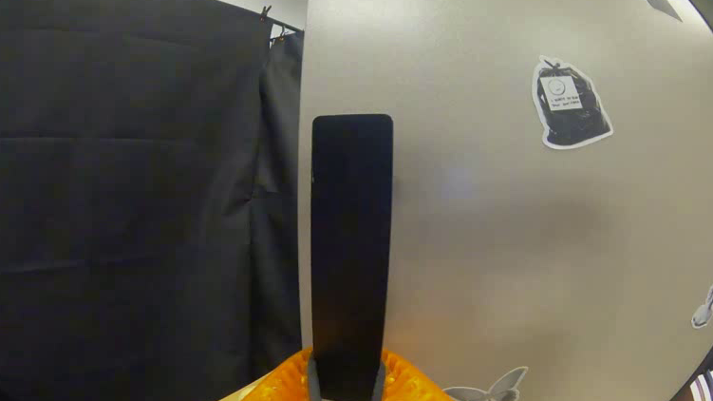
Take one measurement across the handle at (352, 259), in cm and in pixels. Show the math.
True size: about 3.2 cm
Edges: (310, 259), (388, 259)
Size in the image = 388 - 310 = 78 px
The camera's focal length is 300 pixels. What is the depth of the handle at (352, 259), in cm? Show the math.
Depth = focal length * true size / size in the image = 300 * 3.2 / 78 = 12.3 cm
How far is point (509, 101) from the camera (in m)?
0.139
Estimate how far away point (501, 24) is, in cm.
13.4
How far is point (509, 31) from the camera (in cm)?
13.4
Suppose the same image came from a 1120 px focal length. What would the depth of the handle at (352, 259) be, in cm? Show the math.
Depth = focal length * true size / size in the image = 1120 * 3.2 / 78 = 45.9 cm
